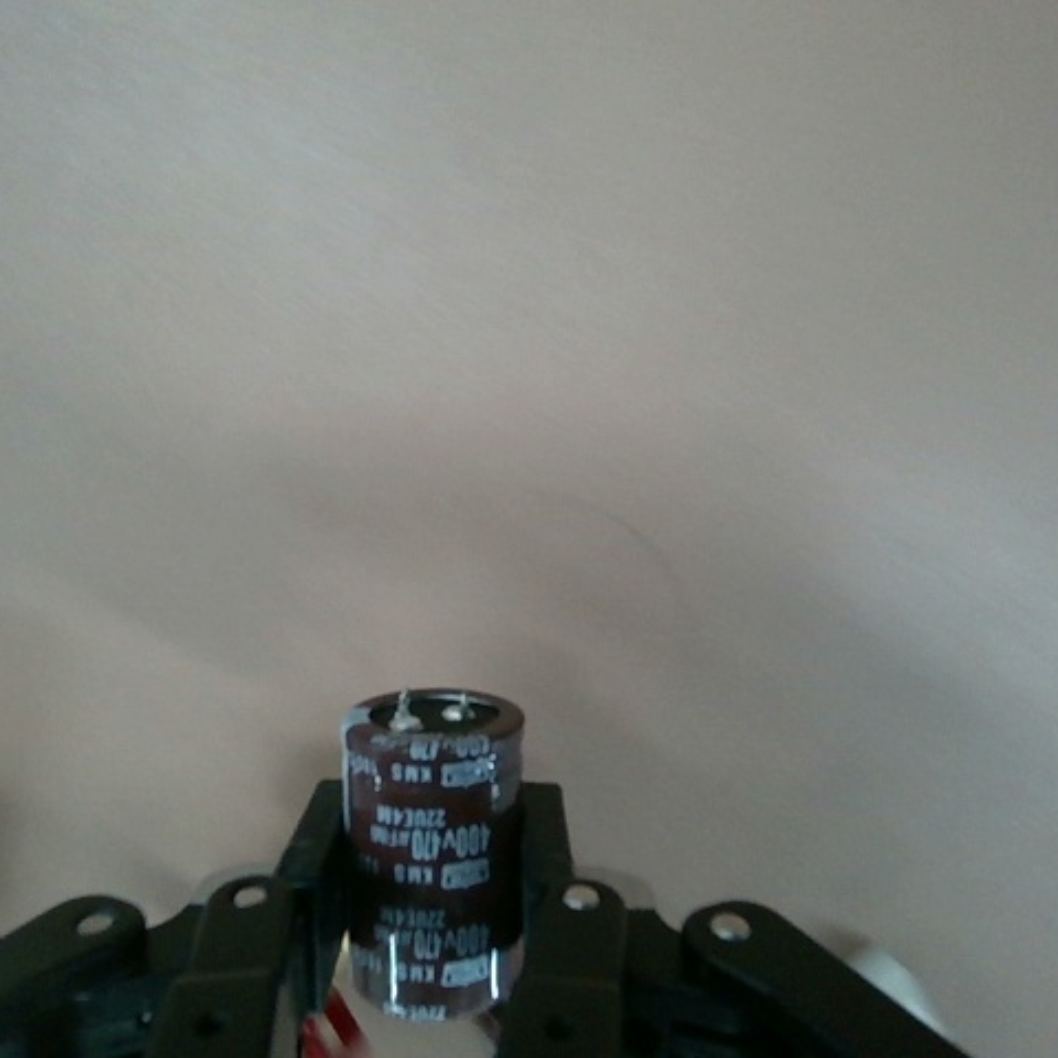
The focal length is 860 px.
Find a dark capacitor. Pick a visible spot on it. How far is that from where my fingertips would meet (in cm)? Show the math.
Where the fingertips would meet: pixel (436, 861), depth ~ 16.4 cm
Dark capacitor: pixel (433, 847), depth ~ 12.8 cm
Ahead = object depth - fingertip depth = 12.8 - 16.4 = -3.6 cm
Right of the fingertips ~ 0.2 cm
Down from the fingertips ~ -1.6 cm
Straight-line distance = sqrt(ahead**2 + right**2 + down**2) = sqrt((-3.6)**2 + 0.2**2 + (-1.6)**2) = 3.9 cm
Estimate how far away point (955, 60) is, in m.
0.20
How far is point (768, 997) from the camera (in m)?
0.10
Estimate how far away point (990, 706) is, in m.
0.23
